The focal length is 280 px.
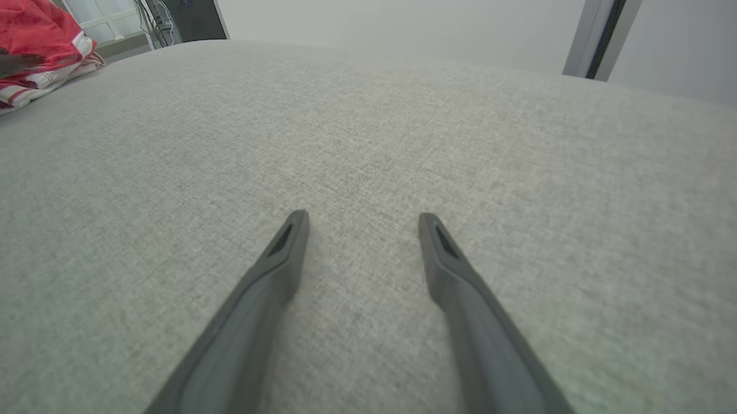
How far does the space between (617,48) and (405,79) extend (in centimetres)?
40.2

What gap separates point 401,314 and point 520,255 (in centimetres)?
4.2

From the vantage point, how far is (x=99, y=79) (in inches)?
11.43

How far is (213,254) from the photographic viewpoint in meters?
0.10

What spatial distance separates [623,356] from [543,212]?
0.156ft

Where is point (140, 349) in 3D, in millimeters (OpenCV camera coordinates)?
(-65, 42, 79)

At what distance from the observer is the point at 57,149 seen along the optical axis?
17.8 cm

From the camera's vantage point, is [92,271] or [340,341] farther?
[92,271]

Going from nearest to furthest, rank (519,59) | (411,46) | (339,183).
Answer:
(339,183), (519,59), (411,46)

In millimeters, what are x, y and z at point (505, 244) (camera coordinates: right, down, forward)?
(45, 13, 90)

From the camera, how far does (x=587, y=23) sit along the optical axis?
1.264ft

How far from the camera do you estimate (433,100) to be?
17.0 cm

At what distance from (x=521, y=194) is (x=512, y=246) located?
0.088ft

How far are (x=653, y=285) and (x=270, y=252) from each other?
110mm

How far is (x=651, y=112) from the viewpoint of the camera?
0.476 ft

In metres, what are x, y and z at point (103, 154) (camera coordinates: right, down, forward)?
(-0.154, -0.029, 0.161)

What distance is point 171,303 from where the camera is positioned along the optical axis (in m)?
0.09

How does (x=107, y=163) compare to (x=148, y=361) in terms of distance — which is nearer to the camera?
(x=148, y=361)

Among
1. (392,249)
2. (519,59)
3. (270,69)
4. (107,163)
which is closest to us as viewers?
(392,249)

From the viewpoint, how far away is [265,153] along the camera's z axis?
0.14m

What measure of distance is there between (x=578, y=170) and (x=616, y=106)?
0.08m

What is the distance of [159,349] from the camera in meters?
0.08

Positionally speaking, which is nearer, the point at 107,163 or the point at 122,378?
the point at 122,378
